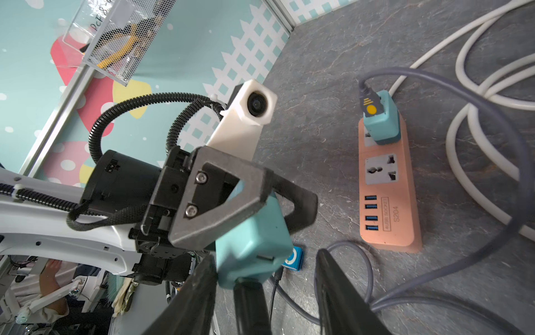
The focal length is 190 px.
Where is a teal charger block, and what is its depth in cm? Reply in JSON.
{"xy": [253, 249], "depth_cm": 8.6}
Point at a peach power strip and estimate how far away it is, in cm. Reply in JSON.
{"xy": [389, 210], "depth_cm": 19.7}
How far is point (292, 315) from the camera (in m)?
0.254
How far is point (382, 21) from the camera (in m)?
0.363
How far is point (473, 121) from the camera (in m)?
0.183
